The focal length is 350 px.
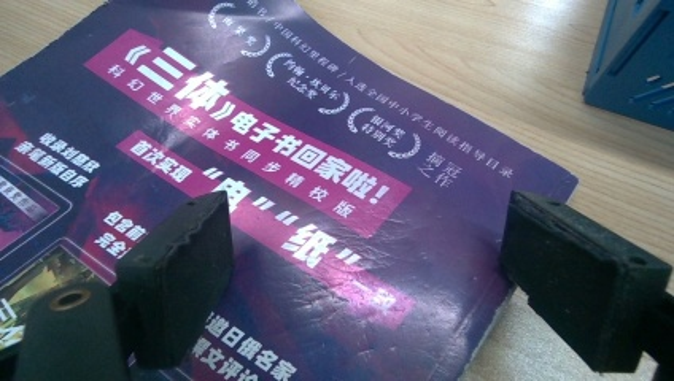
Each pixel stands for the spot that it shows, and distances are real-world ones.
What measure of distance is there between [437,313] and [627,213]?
79 millimetres

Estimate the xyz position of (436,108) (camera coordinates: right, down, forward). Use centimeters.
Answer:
(3.8, -3.1, 13.1)

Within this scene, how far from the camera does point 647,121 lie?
136mm

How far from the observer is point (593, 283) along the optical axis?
0.06 meters

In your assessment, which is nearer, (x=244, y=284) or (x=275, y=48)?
(x=244, y=284)

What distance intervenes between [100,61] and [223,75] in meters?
0.05

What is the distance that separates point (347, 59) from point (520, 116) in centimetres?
7.5

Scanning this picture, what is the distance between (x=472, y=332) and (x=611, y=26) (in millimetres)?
154

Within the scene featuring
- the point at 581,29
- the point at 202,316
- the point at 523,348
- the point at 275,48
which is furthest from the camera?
the point at 581,29

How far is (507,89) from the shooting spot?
149mm

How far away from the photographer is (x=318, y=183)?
115 mm

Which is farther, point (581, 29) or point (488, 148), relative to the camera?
point (581, 29)

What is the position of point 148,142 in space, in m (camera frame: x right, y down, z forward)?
(-0.068, -0.017, 0.125)

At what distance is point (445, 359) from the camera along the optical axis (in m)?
0.09

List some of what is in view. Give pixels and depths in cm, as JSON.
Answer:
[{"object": "magazine", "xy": [302, 159], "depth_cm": 12.0}, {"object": "blue rack", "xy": [636, 64], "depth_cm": 12.3}]

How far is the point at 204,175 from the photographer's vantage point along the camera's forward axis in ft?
0.39

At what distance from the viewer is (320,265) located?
101mm

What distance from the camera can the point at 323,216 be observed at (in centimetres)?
10.9
